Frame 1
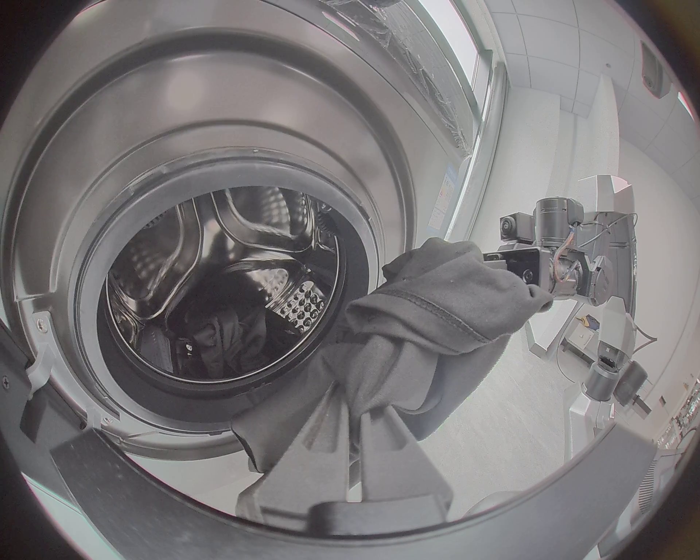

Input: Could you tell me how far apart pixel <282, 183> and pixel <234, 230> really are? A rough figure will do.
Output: About 303 millimetres
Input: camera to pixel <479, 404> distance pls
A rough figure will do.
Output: About 671 millimetres
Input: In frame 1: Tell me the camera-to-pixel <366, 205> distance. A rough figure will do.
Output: About 181 millimetres
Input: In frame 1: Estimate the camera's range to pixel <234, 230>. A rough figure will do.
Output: About 344 millimetres
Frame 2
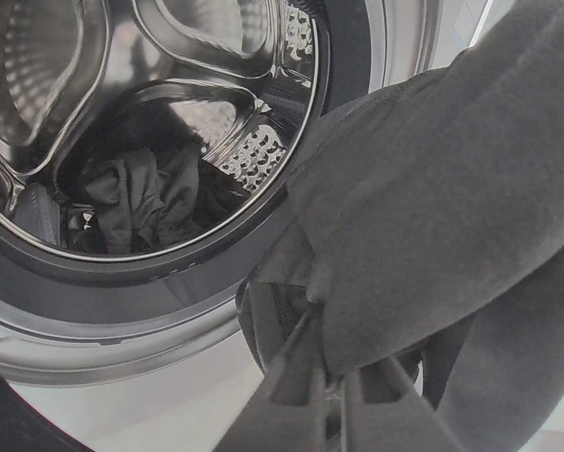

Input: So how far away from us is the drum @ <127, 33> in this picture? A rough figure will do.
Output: About 236 millimetres
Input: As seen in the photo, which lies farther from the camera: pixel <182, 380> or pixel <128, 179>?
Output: Pixel <182, 380>
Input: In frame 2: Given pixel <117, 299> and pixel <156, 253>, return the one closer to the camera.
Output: Pixel <117, 299>
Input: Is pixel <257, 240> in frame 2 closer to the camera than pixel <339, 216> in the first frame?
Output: No
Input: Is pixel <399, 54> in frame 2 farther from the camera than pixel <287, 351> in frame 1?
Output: No
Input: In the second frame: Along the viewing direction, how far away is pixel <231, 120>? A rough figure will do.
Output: About 451 millimetres
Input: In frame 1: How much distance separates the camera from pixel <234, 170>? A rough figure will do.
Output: About 87 millimetres
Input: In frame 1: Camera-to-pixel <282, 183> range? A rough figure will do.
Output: About 111 millimetres
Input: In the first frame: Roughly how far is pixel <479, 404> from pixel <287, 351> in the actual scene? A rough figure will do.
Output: About 911 millimetres
